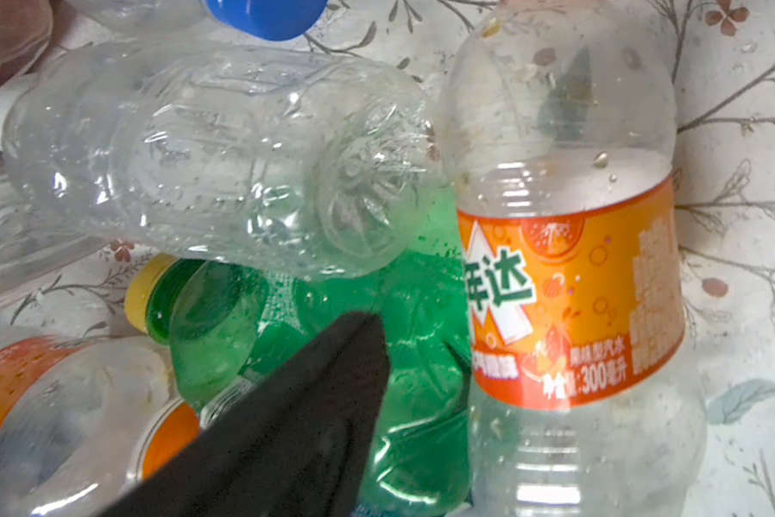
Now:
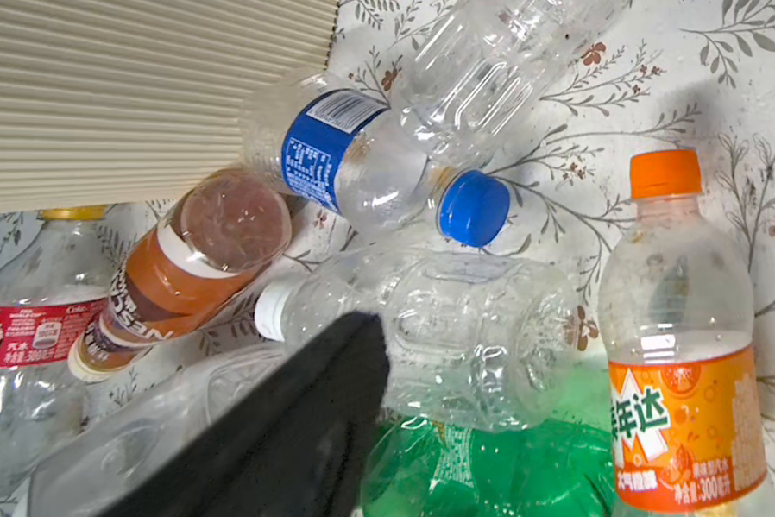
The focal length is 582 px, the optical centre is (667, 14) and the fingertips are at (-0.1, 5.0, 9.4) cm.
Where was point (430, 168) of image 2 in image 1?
out of view
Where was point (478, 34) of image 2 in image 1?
out of view
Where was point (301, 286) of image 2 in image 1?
[22, 95]
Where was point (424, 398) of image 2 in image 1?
[206, 243]
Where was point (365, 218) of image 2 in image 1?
[91, 2]
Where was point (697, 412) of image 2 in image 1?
[578, 281]
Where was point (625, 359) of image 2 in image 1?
[471, 208]
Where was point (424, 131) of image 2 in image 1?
out of view
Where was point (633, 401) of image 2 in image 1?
[482, 265]
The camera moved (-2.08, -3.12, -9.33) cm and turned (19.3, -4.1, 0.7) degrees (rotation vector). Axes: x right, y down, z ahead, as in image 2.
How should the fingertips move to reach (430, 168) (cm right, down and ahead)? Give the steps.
In image 1: out of view, so can't triangulate
Depth by eye ≈ 28.3 cm
Right of the camera ≈ -11.5 cm
Down from the camera ≈ 7.0 cm
From the fingertips = (right, down, depth) − fingertips = (-11.5, 7.0, 28.3) − (-0.1, 5.0, 9.4) = (-11.4, 2.0, 18.9) cm
Between the fingers? no
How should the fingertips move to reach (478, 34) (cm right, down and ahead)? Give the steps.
In image 1: out of view, so can't triangulate
Depth by eye ≈ 26.4 cm
Right of the camera = (x − centre x) × depth / focal length = (478 − 667) × 26.4 / 582 = -8.6 cm
Down from the camera = (y − centre y) × depth / focal length = (34 − 14) × 26.4 / 582 = 0.9 cm
From the fingertips = (right, down, depth) − fingertips = (-8.6, 0.9, 26.4) − (-0.1, 5.0, 9.4) = (-8.5, -4.1, 17.0) cm
Between the fingers? no
